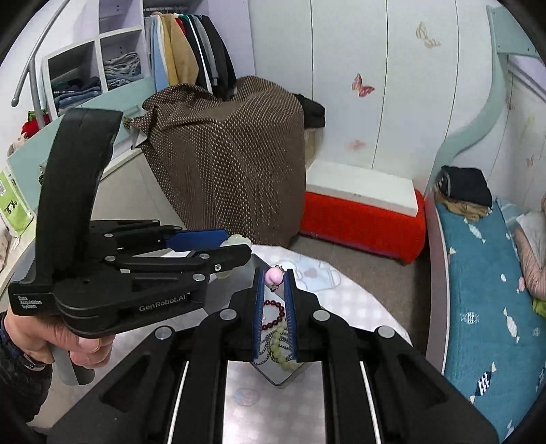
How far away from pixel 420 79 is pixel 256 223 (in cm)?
108.6

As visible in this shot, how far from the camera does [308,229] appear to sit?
120.4cm

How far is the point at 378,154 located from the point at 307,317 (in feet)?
4.094

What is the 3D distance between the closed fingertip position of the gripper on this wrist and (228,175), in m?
0.531

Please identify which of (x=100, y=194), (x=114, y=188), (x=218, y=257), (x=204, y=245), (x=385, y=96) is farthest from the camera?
(x=385, y=96)

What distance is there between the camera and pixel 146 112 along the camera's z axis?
669mm

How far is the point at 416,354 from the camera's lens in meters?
0.046

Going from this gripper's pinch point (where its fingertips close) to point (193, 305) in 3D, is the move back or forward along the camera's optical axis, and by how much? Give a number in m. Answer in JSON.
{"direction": "back", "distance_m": 0.032}

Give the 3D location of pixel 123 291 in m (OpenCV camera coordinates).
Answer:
(-0.067, 0.031, 0.073)

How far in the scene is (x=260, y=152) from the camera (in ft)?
2.207

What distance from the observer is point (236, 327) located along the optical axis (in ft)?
0.235

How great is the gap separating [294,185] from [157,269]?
2.869 ft

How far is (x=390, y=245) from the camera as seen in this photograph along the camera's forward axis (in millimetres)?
1017

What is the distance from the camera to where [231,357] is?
0.207ft

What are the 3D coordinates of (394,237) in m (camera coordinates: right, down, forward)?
(0.636, 0.077, 0.973)

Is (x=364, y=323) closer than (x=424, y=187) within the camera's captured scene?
Yes

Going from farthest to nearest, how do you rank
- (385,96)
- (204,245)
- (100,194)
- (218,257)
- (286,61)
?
1. (286,61)
2. (385,96)
3. (100,194)
4. (204,245)
5. (218,257)

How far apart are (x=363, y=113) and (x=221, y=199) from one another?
0.897 meters

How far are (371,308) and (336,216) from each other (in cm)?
83.7

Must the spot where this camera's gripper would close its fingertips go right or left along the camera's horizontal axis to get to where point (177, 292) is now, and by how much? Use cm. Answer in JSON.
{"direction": "left", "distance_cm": 4.6}

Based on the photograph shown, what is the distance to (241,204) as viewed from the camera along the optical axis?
65.5 cm

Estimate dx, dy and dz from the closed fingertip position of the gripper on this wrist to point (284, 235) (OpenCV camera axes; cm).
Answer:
(5.2, 2.5, 86.9)

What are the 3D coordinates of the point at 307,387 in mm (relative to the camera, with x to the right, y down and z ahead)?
(41, 197, 192)

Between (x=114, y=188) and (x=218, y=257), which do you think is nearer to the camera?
(x=218, y=257)

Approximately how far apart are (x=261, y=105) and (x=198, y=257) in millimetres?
685

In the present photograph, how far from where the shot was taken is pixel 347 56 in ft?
2.589

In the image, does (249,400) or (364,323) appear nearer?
(249,400)
